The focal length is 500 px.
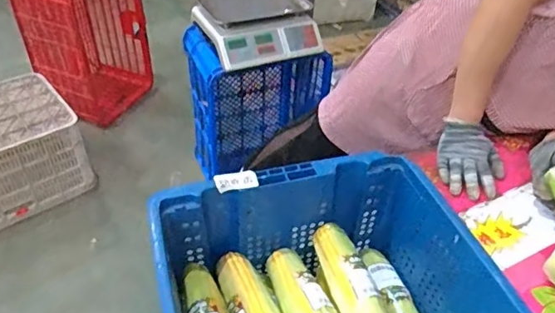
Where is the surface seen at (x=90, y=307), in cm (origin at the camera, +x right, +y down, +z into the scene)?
(-67.7, 54.6, 176.6)

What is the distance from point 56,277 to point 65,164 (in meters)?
0.419

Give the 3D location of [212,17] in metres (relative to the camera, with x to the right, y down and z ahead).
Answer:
(-0.193, -0.408, 1.519)

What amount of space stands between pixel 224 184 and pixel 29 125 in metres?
1.335

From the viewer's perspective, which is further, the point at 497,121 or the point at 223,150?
the point at 223,150

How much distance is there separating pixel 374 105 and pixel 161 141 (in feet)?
5.381

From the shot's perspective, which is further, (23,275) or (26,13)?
(26,13)

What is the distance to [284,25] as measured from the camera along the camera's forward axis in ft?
5.110

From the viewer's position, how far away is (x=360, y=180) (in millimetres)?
757

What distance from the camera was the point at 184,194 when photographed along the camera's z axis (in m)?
0.693

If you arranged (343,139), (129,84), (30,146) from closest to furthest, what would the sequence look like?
(343,139)
(30,146)
(129,84)

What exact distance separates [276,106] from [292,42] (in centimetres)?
53.2

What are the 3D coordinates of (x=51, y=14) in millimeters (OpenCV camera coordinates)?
(-904, -563, 2057)

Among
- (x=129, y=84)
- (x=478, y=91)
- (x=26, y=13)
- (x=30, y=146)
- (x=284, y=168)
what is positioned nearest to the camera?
(x=284, y=168)

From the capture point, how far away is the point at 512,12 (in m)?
0.766

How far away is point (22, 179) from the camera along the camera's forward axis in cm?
180.8

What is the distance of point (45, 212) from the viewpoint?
1.911 meters

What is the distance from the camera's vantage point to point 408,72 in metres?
0.975

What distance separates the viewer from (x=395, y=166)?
2.467ft

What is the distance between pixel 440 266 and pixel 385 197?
139 millimetres

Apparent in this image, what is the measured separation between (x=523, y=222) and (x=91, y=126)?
6.619 ft

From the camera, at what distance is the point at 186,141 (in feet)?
8.392

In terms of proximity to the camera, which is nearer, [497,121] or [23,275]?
[497,121]
